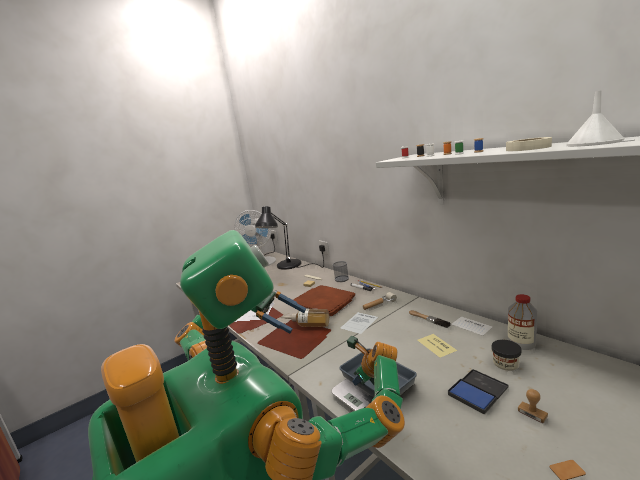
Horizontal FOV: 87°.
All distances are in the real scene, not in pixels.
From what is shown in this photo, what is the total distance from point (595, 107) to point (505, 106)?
30.2 cm

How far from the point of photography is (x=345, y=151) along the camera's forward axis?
1.74 m

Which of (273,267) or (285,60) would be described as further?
(273,267)

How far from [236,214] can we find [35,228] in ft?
4.08

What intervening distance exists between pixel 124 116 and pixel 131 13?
2.070 ft

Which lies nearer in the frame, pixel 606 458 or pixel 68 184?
pixel 606 458

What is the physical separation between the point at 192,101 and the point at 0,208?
1.29 m

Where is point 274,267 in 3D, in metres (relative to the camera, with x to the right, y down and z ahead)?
(-0.310, 0.187, 2.285)

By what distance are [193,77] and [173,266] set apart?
135.3 cm

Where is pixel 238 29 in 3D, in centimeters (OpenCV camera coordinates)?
(-53.8, -138.9, 221.5)

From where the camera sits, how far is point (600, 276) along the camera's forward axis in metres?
1.03

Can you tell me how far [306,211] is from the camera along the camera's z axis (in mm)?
2176

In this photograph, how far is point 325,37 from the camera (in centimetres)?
163.6

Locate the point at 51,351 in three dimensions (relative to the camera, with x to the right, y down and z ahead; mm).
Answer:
(-1657, 688, 2071)

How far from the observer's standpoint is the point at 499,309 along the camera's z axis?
1315mm

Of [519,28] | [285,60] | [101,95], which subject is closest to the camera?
[519,28]

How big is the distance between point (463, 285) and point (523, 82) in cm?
77.5

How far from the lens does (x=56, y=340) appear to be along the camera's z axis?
6.822ft

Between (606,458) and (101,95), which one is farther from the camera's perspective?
(101,95)

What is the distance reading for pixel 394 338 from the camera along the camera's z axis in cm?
129.7

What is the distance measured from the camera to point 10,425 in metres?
2.00

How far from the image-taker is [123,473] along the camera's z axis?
452mm

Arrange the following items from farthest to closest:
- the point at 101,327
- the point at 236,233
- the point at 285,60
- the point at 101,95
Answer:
the point at 101,327 → the point at 101,95 → the point at 285,60 → the point at 236,233
